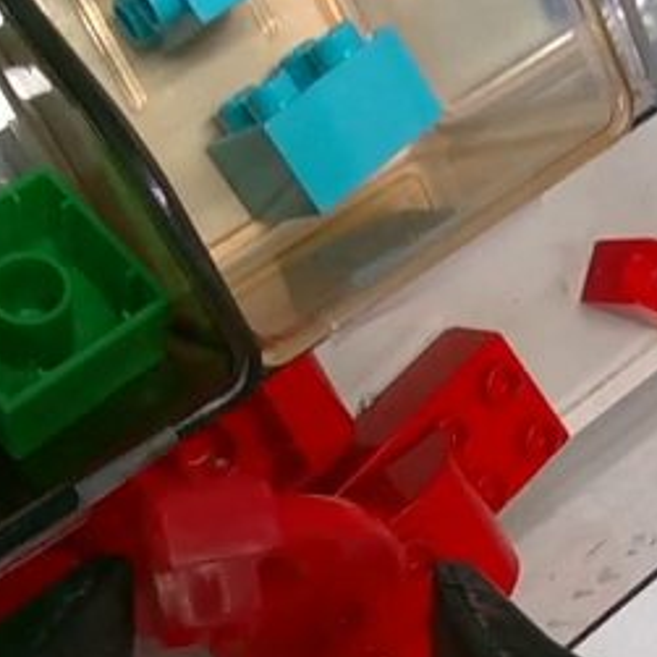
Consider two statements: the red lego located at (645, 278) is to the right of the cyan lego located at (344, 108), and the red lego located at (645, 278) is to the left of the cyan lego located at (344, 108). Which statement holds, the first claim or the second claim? the first claim
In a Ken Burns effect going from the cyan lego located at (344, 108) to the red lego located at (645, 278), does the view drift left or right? right
